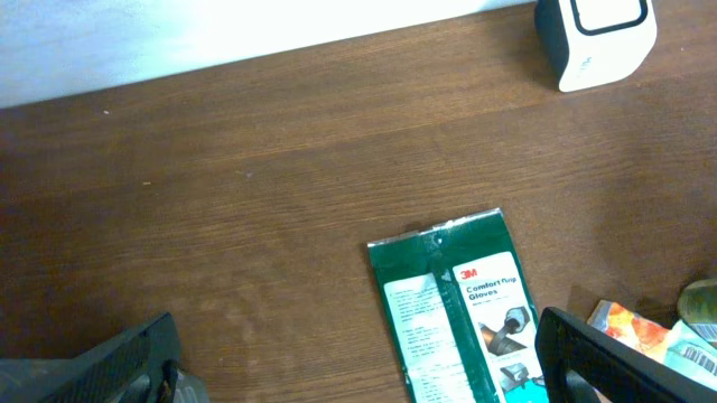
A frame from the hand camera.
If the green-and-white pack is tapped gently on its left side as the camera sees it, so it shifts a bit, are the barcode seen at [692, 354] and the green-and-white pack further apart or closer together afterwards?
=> closer together
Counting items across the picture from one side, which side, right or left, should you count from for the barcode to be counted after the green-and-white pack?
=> left
